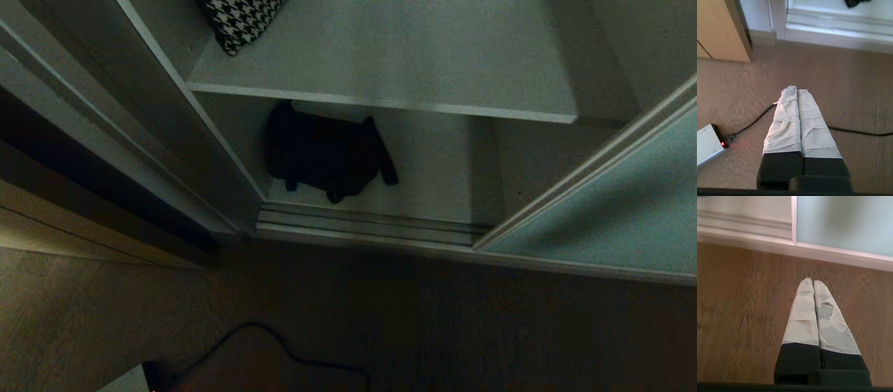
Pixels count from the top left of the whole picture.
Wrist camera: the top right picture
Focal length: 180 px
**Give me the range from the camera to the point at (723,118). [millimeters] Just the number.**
612

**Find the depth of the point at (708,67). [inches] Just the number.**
25.9

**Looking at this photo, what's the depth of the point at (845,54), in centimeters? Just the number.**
71.5

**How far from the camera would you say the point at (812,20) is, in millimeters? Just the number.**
676

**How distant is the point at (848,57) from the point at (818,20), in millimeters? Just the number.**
186

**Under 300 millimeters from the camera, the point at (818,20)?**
Nope

